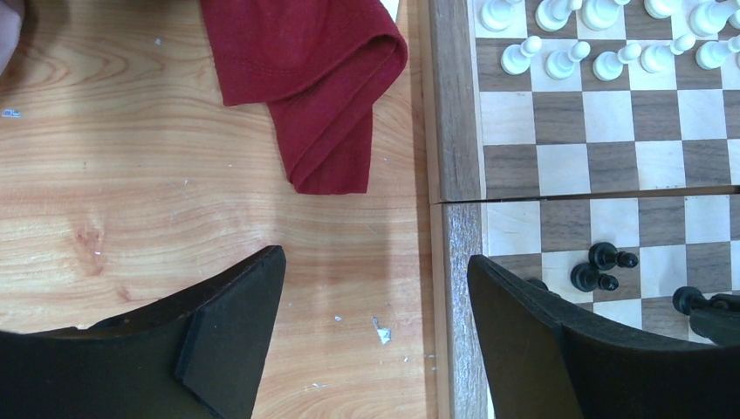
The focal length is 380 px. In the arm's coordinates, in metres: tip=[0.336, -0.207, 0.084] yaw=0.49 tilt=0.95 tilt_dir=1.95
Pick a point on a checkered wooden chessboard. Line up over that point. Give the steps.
Checkered wooden chessboard: pixel (581, 134)
Spot straight below the gripper: (359, 253)
Gap right in the image ≈ 0.120 m
Gap up in the image ≈ 0.068 m
Image right, in the arm's axes = (cos(yaw), sin(yaw)) = (cos(0.49), sin(0.49)) = (0.882, 0.471)
Image up, in the arm's axes = (-sin(yaw), cos(yaw)) = (-0.471, 0.882)
Move = gap right · image right + gap up · image up = 0.120 · (0.882, 0.471) + 0.068 · (-0.471, 0.882) = (0.074, 0.116) m
Goal = tip + move = (0.336, -0.207) + (0.074, 0.116) = (0.410, -0.091) m
Length of the move = √(0.074² + 0.116²) = 0.138 m
Lined up to begin with (within 0.02 m)? 0.138 ≥ 0.02, so no
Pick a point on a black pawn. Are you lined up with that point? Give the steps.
Black pawn: pixel (607, 257)
Spot straight below the gripper: (359, 253)
Gap right in the image ≈ 0.132 m
Gap up in the image ≈ 0.000 m
Image right, in the arm's axes = (cos(yaw), sin(yaw)) = (cos(0.49), sin(0.49)) = (0.882, 0.471)
Image up, in the arm's axes = (-sin(yaw), cos(yaw)) = (-0.471, 0.882)
Move = gap right · image right + gap up · image up = 0.132 · (0.882, 0.471) + 0.000 · (-0.471, 0.882) = (0.116, 0.062) m
Goal = tip + move = (0.336, -0.207) + (0.116, 0.062) = (0.452, -0.145) m
Length of the move = √(0.116² + 0.062²) = 0.132 m
Lined up (within 0.02 m)? 0.132 ≥ 0.02, so no
